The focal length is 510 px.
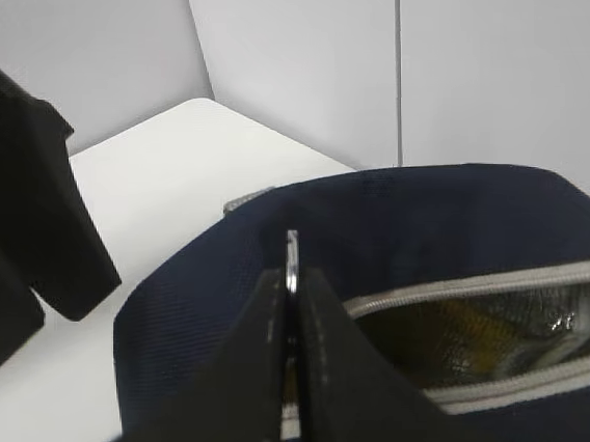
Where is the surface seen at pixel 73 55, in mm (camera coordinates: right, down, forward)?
(-303, -227, 691)

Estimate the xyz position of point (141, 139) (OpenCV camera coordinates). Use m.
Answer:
(-0.230, -0.123, 0.761)

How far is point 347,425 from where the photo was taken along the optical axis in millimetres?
63

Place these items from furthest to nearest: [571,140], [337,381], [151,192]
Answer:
[151,192] → [571,140] → [337,381]

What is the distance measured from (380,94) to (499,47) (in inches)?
5.76

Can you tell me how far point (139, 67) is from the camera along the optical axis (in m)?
0.764

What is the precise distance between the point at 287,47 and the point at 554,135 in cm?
33.2

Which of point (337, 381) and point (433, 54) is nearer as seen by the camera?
point (337, 381)

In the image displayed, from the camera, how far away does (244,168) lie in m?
0.646

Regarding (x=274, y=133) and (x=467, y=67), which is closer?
(x=467, y=67)

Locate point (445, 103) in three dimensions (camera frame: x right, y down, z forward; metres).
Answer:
(0.134, -0.105, 0.449)

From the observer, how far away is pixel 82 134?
29.72 inches

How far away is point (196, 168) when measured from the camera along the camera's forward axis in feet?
2.192

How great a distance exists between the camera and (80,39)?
27.06 inches

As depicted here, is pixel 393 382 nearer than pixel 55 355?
Yes

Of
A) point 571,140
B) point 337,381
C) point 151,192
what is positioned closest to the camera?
point 337,381

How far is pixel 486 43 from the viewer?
1.269 ft

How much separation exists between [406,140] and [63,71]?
482 mm

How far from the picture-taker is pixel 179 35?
0.779m

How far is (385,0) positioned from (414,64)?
2.44 inches

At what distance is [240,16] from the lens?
653 millimetres

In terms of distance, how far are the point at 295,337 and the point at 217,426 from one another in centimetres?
3.9

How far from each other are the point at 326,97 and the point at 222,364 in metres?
0.537
